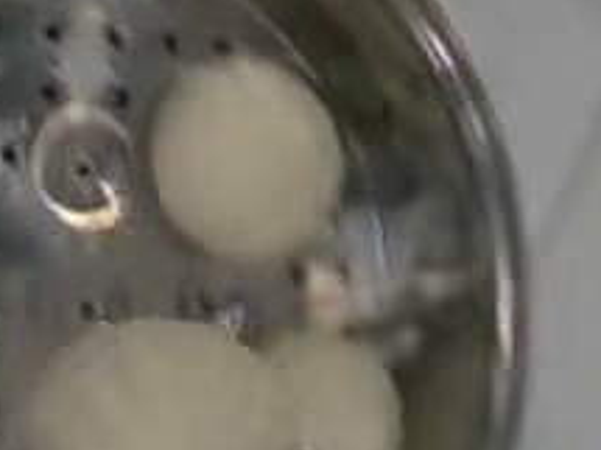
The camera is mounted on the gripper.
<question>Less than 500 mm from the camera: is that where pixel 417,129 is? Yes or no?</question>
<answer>Yes.</answer>
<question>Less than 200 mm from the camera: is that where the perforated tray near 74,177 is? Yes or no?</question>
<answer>No.</answer>
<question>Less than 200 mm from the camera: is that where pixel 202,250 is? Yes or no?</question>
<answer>No.</answer>
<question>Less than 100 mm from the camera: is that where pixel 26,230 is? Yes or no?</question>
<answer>No.</answer>
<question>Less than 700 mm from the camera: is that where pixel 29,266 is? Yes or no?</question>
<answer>Yes.</answer>
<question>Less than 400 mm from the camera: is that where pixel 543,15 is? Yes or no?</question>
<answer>No.</answer>
